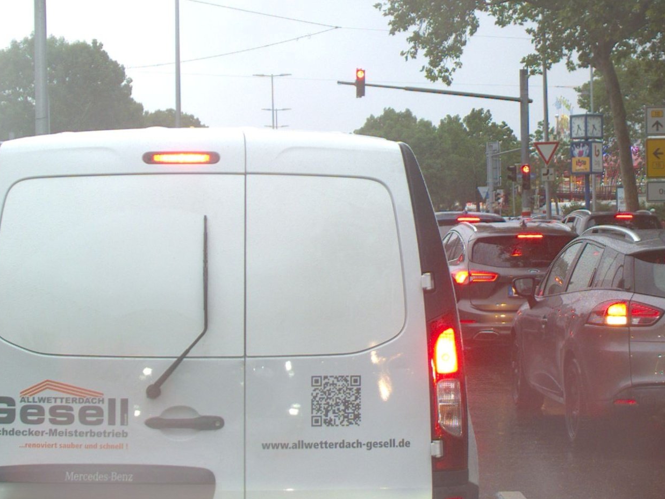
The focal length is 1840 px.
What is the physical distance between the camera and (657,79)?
43689 millimetres

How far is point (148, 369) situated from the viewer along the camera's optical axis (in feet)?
18.0

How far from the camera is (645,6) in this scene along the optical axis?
38544mm

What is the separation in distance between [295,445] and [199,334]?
1.42ft

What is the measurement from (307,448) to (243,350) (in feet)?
1.17

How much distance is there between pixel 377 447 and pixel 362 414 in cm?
11

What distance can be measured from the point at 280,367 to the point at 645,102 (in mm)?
39096

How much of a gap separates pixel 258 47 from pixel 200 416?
1104 millimetres

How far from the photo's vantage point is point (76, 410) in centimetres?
551

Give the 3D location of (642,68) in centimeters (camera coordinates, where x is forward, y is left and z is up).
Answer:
(4369, -734, 426)

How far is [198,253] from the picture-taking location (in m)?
5.50

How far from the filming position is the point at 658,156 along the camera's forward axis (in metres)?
43.5

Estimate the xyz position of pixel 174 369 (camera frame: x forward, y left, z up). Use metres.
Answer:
(5.46, 0.47, -0.35)

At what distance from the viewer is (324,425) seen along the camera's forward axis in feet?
18.0

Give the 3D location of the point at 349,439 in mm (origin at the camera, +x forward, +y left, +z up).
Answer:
(5480, -50, -561)

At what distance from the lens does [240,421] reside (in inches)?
216

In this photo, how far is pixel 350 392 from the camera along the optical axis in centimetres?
550

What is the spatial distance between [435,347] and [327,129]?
727 mm
